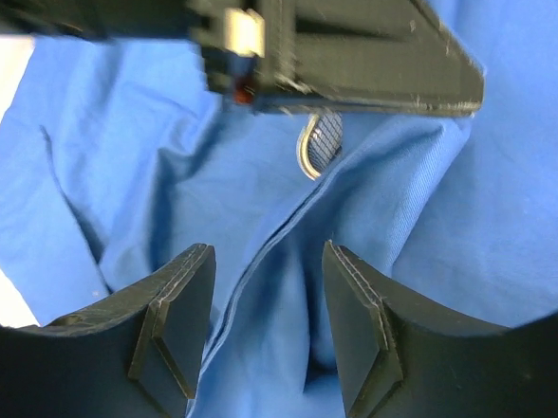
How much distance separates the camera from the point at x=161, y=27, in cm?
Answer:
11.5 cm
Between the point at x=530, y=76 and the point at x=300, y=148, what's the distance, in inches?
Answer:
5.9 in
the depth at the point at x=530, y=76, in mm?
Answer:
233 mm
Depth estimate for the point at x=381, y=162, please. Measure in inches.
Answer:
6.4 in
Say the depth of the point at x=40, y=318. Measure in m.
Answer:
0.387 m
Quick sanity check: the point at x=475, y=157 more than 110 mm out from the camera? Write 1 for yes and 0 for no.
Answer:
1
